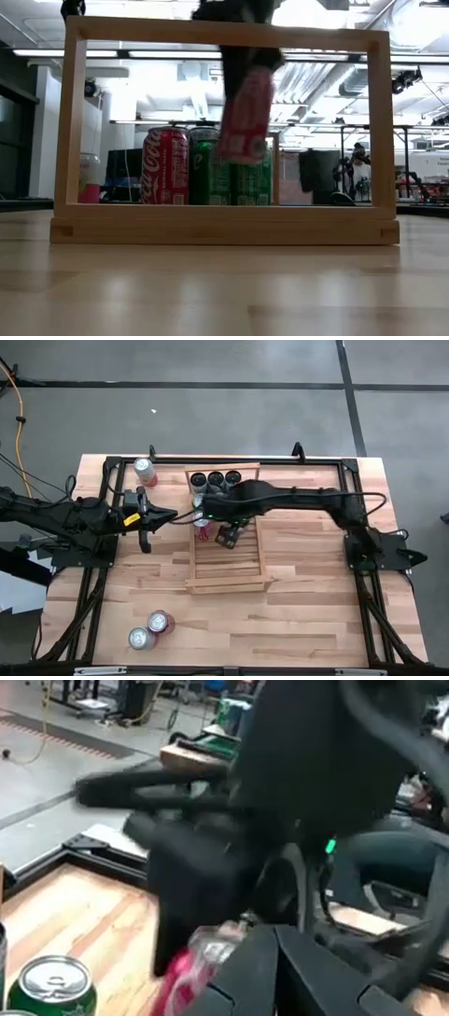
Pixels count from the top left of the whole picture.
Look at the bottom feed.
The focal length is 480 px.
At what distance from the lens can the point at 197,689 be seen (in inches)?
206.14

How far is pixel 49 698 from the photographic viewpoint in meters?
5.486

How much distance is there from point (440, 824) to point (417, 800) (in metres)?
0.147

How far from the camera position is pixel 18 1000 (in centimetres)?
33.6

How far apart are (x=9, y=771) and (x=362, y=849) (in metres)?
2.829

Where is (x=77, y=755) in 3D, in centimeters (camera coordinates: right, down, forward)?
(-130.6, -83.1, 433.0)

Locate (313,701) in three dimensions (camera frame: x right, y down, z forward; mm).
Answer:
(31, -51, 169)

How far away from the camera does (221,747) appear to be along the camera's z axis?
1880mm

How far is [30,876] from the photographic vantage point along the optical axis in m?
0.703

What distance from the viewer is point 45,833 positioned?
2.833m

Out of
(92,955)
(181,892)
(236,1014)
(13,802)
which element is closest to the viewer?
(236,1014)

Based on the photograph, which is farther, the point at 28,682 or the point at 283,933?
the point at 28,682

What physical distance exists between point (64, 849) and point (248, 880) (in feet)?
2.149

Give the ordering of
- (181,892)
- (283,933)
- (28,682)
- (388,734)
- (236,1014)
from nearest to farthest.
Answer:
1. (236,1014)
2. (283,933)
3. (388,734)
4. (181,892)
5. (28,682)

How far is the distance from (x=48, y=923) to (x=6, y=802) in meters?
2.770

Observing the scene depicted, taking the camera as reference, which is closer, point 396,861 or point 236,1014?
point 236,1014

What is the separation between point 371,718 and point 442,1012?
61.4cm

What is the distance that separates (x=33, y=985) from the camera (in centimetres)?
34.4

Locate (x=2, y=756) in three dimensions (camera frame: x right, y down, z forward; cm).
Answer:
(-178.0, -73.5, 389.0)

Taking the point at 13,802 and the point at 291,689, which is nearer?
the point at 291,689

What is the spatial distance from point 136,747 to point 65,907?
4.401 m

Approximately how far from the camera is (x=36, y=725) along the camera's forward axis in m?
4.869

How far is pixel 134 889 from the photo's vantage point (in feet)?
2.517
